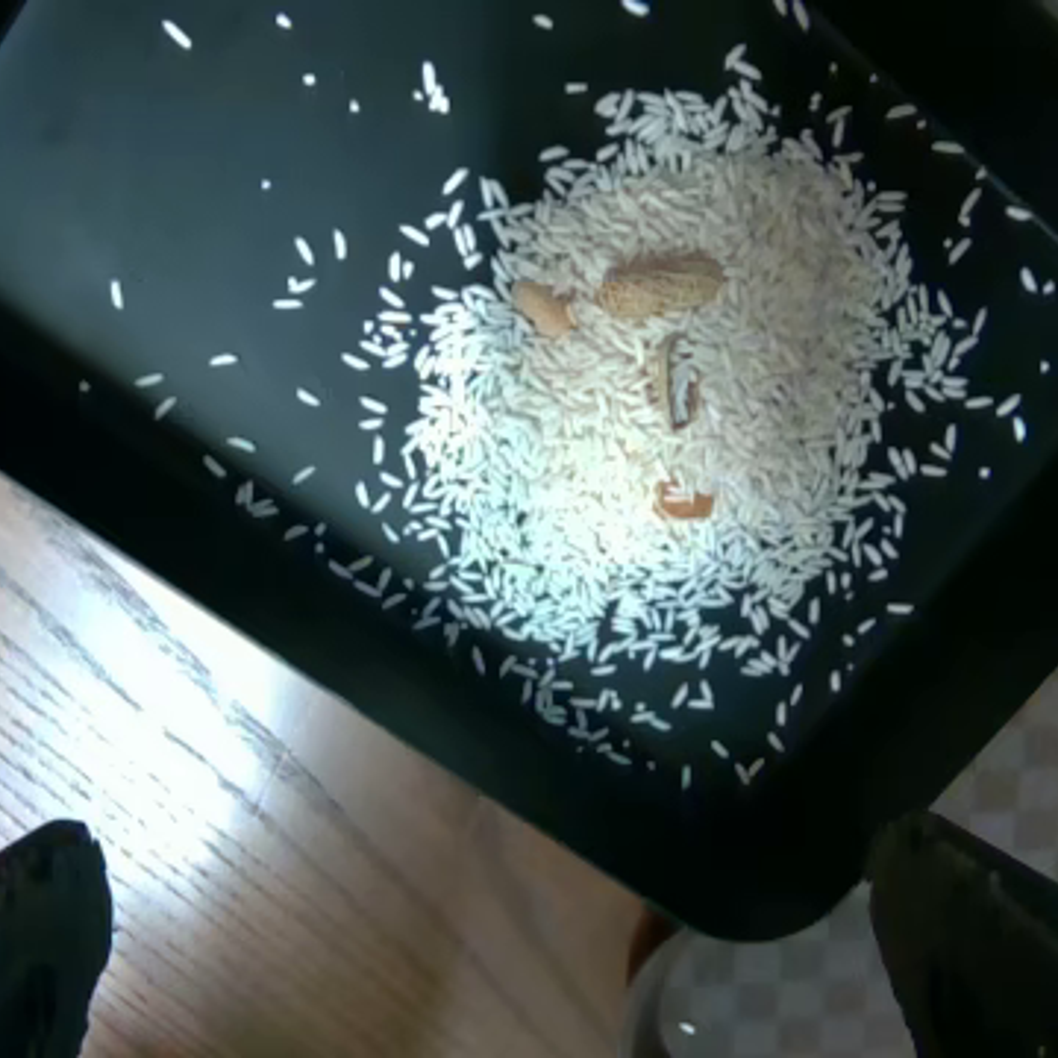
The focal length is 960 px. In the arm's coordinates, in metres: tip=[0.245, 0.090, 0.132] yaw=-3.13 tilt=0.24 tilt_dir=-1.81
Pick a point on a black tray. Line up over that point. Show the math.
Black tray: at (742, 862)
Spot straight below the gripper: (445, 541)
Gap right in the picture ≈ 0.075 m
Gap up in the picture ≈ -0.082 m
Picture right, in the arm's axes = (cos(yaw), sin(yaw)) = (cos(-3.13), sin(-3.13)) = (-1.000, -0.012)
Picture up, in the arm's axes = (-sin(yaw), cos(yaw)) = (0.012, -1.000)
Move = gap right × picture right + gap up × picture up = 0.075 × (-1.000, -0.012) + (-0.082) × (0.012, -1.000) = (-0.076, 0.081) m
Goal = tip + move = (0.245, 0.090) + (-0.076, 0.081) = (0.169, 0.171) m
Distance to move = √((-0.076)² + 0.081²) = 0.111 m
Lined up already (within 0.02 m)? 0.111 ≥ 0.02, so no
